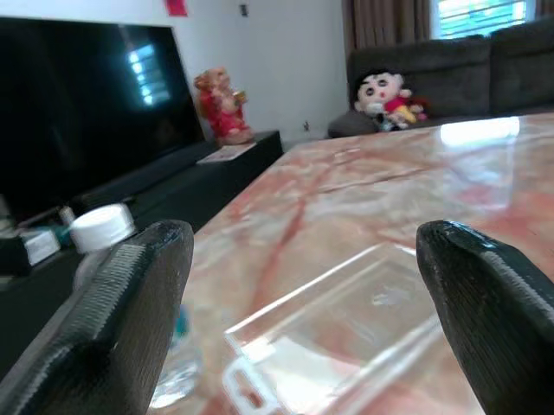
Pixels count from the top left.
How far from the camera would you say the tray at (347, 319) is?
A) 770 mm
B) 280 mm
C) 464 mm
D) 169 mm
B
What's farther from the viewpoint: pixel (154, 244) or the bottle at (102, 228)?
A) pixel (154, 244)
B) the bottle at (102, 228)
B
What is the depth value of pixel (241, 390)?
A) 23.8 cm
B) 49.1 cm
A
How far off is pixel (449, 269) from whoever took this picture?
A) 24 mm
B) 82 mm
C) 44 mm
B
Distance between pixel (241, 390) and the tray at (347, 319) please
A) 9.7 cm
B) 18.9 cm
A
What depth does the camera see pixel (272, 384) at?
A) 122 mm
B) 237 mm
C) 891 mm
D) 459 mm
B
